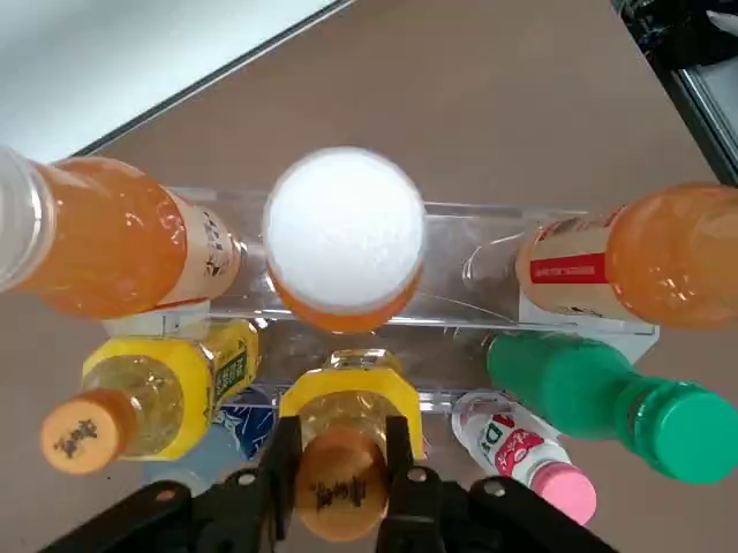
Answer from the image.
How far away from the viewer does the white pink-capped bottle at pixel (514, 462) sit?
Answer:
About 33.4 cm
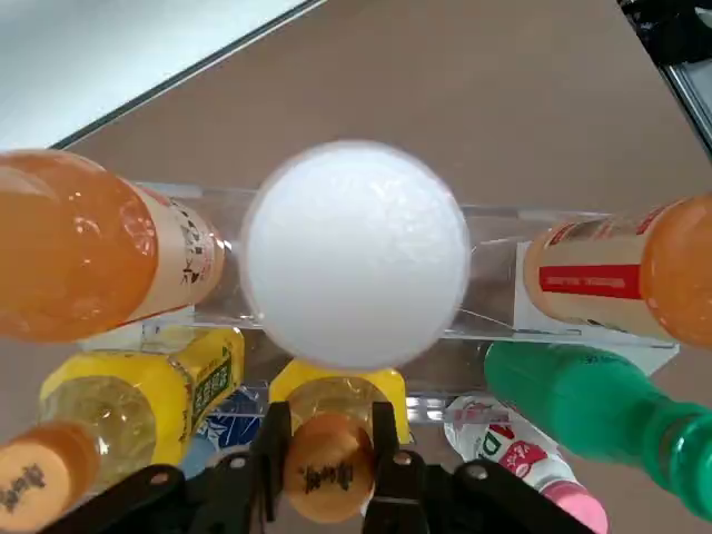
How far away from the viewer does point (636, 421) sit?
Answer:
About 20.5 cm
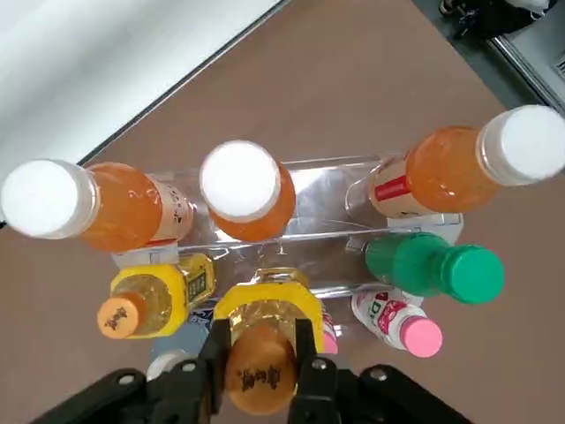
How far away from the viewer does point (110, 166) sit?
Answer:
About 22.8 cm
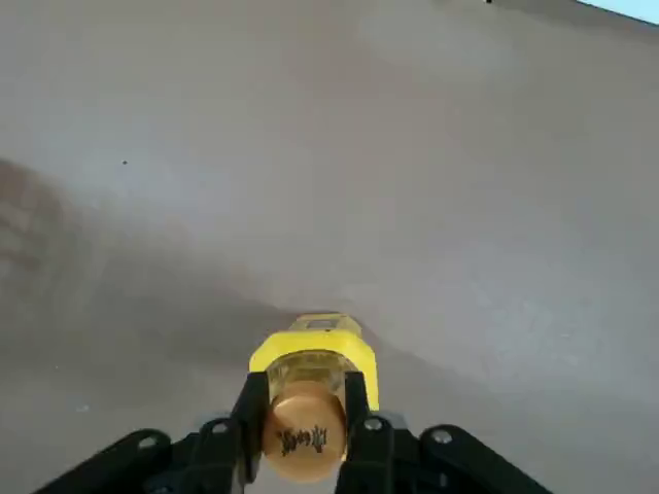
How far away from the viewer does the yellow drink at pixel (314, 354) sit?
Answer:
About 17.9 cm
